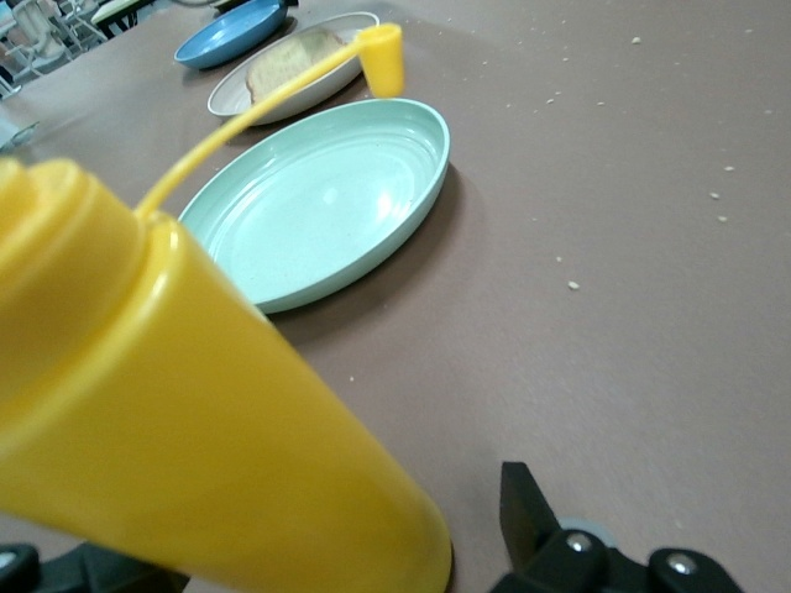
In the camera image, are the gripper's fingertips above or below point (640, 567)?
Above.

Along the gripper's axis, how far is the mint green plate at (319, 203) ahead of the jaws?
17.5 cm.

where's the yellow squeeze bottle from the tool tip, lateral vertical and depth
Left 1.8 cm, up 5.5 cm, back 10.0 cm.

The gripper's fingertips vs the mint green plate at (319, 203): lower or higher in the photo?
Lower.

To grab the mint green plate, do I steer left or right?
Left.

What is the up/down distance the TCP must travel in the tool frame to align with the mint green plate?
Up 10.5 cm.

